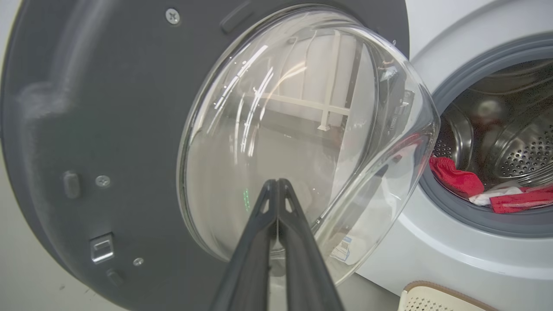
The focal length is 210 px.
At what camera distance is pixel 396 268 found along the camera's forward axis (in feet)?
1.782

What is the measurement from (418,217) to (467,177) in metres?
0.139

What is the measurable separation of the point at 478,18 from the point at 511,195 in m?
0.361

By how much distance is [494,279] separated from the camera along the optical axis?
15.89 inches

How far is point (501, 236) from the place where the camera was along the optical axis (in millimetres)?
388

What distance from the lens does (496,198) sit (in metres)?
0.433

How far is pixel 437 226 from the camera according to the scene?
455 mm

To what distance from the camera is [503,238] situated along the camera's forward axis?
38.7cm

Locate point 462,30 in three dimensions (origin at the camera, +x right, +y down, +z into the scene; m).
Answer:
(0.309, -0.227, 0.332)

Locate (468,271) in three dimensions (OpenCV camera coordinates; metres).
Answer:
(0.409, 0.224, 0.431)

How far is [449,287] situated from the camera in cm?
46.9

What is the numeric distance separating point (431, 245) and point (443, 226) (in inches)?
2.12

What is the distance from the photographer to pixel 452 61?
35.6cm

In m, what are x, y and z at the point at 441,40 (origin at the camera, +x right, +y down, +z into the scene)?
(0.288, -0.219, 0.352)

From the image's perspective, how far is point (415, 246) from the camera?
0.491 metres

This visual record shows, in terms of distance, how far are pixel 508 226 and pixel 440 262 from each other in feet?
0.492
